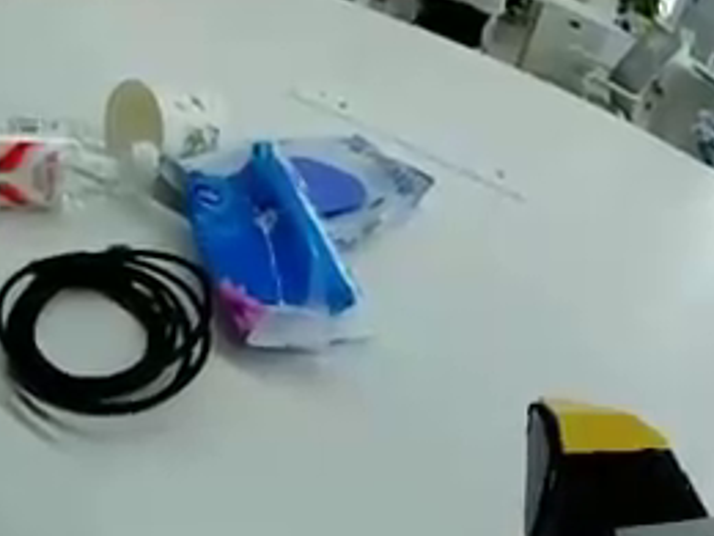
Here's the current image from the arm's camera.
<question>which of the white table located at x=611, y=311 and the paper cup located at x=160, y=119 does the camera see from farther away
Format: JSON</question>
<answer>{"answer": "white table"}</answer>
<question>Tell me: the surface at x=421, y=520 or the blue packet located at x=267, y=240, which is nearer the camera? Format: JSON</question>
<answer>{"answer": "surface at x=421, y=520"}</answer>
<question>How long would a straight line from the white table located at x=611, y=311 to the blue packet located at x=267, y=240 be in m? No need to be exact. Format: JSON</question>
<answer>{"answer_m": 0.32}</answer>
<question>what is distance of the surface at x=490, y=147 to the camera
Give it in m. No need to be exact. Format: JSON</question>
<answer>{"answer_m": 0.71}</answer>
